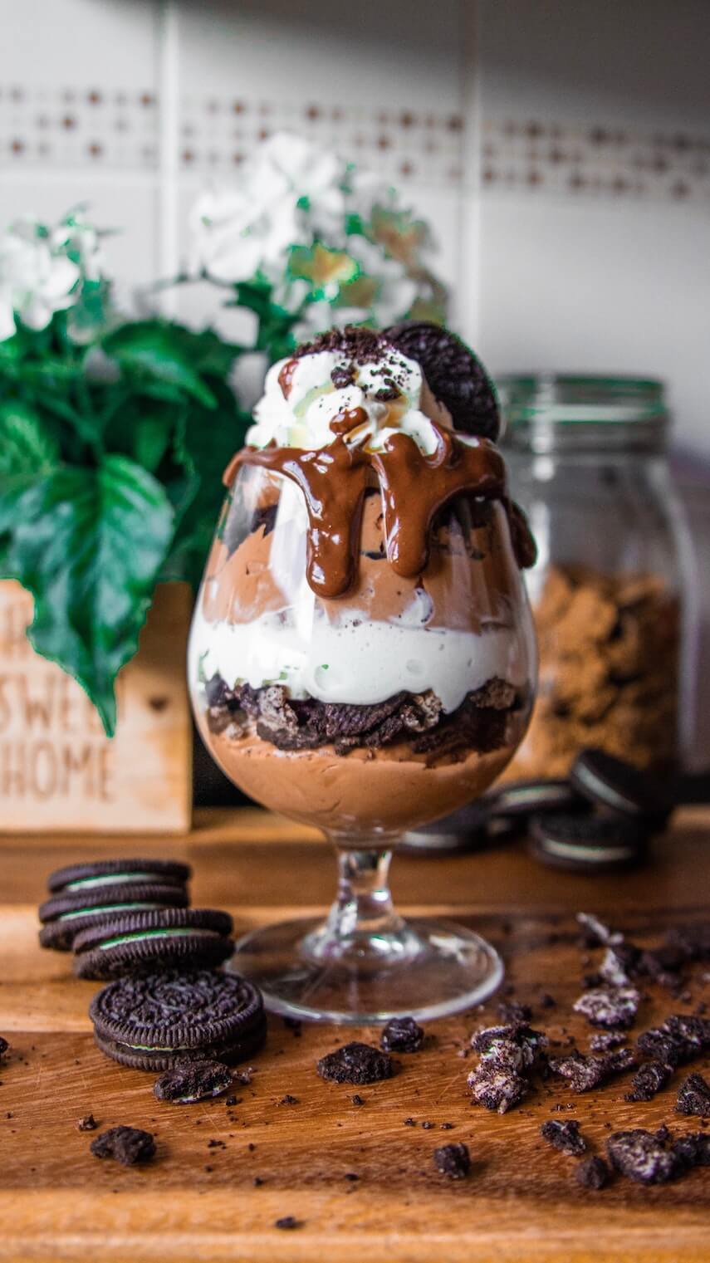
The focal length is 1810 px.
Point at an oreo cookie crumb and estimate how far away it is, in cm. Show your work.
Location: (591, 1069)
Edges: (554, 1074), (636, 1061)
Apparent span = sqrt((636 - 554)^2 + (1074 - 1061)^2) = 83 px
Real span: about 2.1 cm
Distance = focal length * real span / apparent span = 1810 * 2.1 / 83 = 45.8 cm
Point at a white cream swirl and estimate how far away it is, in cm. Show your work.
Location: (330, 400)
Edges: (254, 408), (433, 400)
Apparent span = sqrt((433 - 254)^2 + (408 - 400)^2) = 179 px
Real span: about 4.7 cm
Distance = focal length * real span / apparent span = 1810 * 4.7 / 179 = 47.5 cm
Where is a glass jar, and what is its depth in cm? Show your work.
Location: (600, 569)
Edges: (585, 379), (615, 754)
Apparent span = sqrt((615 - 585)^2 + (754 - 379)^2) = 376 px
Real span: about 14.4 cm
Distance = focal length * real span / apparent span = 1810 * 14.4 / 376 = 69.3 cm
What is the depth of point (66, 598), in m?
0.588
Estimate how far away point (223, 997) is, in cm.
47.2
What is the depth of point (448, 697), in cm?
47.7
